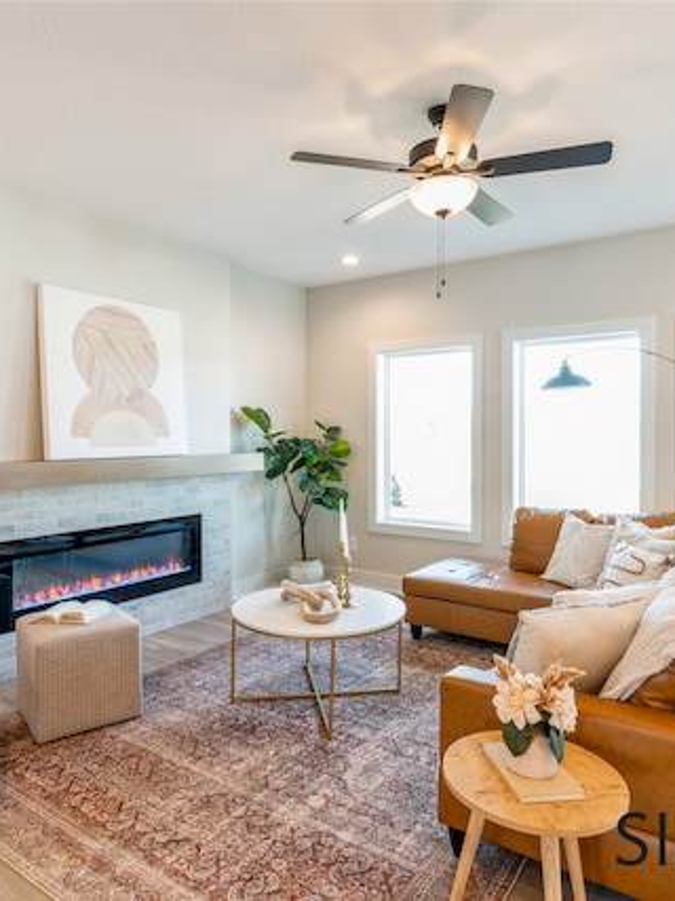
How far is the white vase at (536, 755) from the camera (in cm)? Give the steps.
Edges: (504, 759), (559, 760)
Physical size ~ 14.5 cm
Size in the image = sqrt((559 - 504)**2 + (760 - 759)**2) = 55 px
Focal length ~ 610 px
Depth = focal length * physical size / size in the image = 610 * 14.5 / 55 = 160.8 cm
